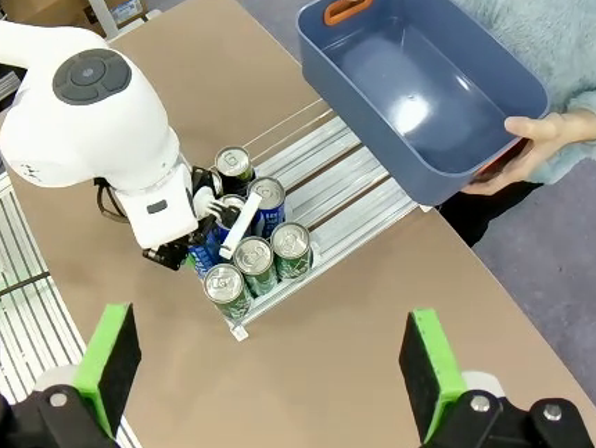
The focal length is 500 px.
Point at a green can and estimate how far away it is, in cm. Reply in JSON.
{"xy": [226, 291], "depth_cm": 62.2}
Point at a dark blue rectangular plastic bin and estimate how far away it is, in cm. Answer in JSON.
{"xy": [426, 88], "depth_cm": 62.5}
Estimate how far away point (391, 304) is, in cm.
72.9
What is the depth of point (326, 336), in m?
0.718
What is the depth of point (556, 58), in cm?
54.6
